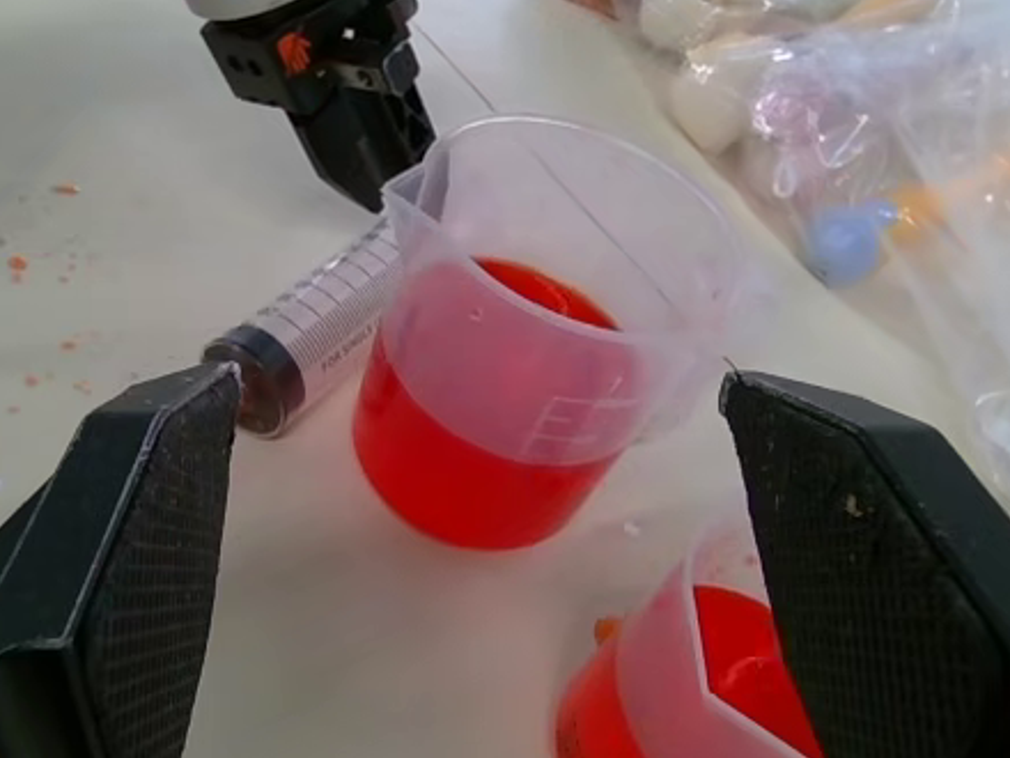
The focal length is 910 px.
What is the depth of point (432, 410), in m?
0.25
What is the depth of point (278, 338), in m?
0.29
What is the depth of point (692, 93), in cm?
47.7
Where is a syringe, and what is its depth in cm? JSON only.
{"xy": [308, 338], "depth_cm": 29.3}
